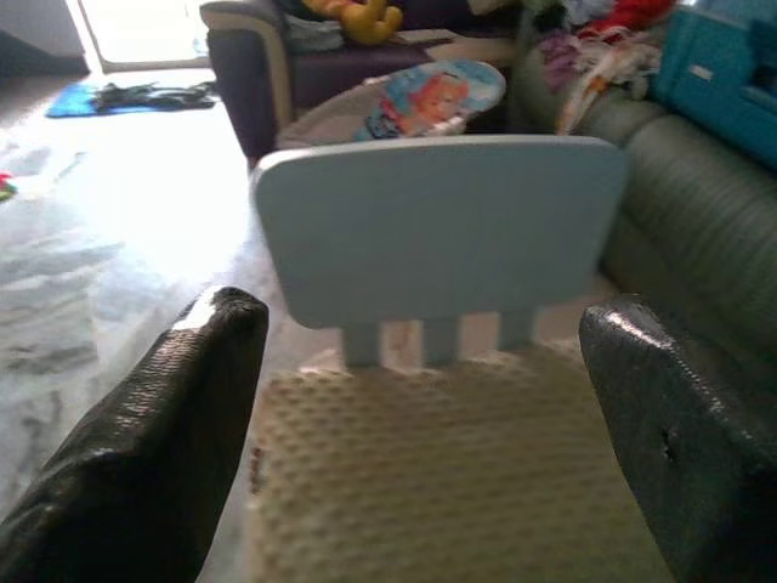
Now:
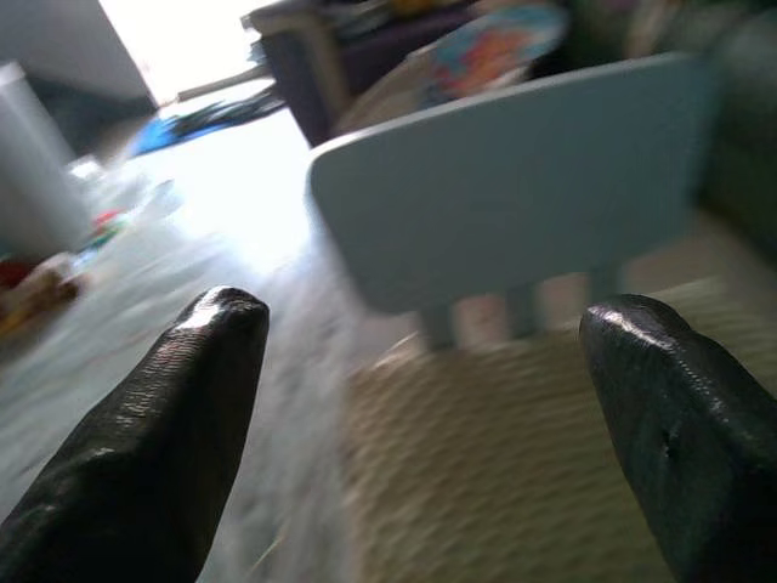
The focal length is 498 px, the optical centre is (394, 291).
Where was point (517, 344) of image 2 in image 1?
[431, 371]
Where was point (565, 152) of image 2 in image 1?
[502, 203]
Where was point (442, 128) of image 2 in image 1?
[398, 160]
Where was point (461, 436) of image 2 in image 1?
[373, 452]
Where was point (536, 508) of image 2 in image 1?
[435, 525]
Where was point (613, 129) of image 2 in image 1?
[545, 191]
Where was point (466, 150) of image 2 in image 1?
[417, 185]
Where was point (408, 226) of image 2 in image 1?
[351, 245]
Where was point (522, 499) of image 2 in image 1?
[423, 516]
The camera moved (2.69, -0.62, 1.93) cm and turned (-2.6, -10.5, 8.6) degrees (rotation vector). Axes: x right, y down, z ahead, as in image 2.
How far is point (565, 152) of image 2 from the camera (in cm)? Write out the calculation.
Same point in image 1: (502, 203)
Lens distortion: small
Corrected for the turn = (502, 203) rotated by (2.6, 10.5, -8.6) degrees = (586, 150)
Parallax in x = 586 - 565 = 21 px
Pixels from centre = 586 - 394 = 192 px
Depth = (focal length · move right - pixels from centre · move ahead) / parallax = (498 · 2.69 - 192 · 1.93) / 21 = (1339.62 - 370.56) / 21 = 969.06 / 21 = 46.1 cm
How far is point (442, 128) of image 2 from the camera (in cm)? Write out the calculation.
Same point in image 1: (398, 160)
Lens distortion: small
Corrected for the turn = (398, 160) rotated by (2.6, 10.5, -8.6) degrees = (469, 127)
Parallax in x = 469 - 442 = 27 px
Pixels from centre = 469 - 394 = 75 px
Depth = (focal length · move right - pixels from centre · move ahead) / parallax = (498 · 2.69 - 75 · 1.93) / 27 = (1339.62 - 144.75) / 27 = 1194.87 / 27 = 44.3 cm
